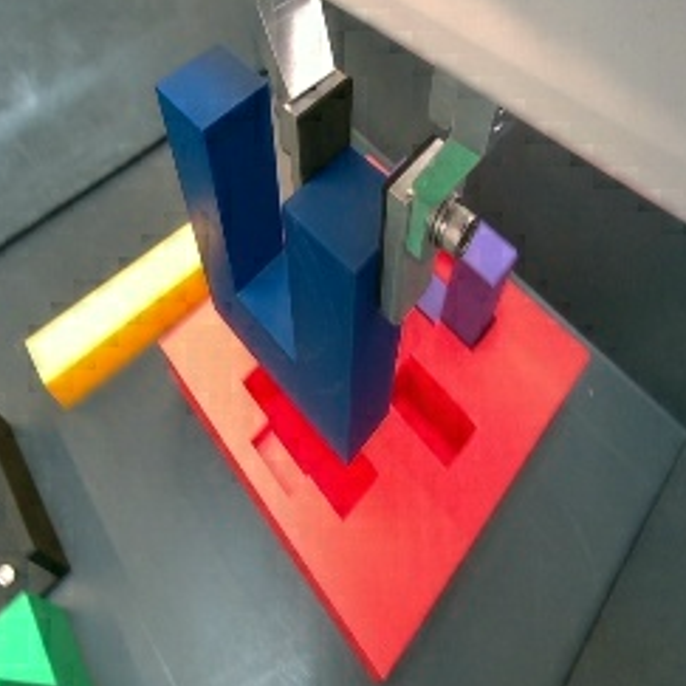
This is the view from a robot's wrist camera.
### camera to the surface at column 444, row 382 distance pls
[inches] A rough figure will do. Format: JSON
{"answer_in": 13}

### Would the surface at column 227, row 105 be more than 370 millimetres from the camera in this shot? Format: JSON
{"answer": false}

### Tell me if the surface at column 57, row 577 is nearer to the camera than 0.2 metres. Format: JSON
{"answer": false}

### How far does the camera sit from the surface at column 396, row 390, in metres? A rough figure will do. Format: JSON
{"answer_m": 0.35}

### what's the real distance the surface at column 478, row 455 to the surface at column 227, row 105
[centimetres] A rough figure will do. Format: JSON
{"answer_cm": 22}

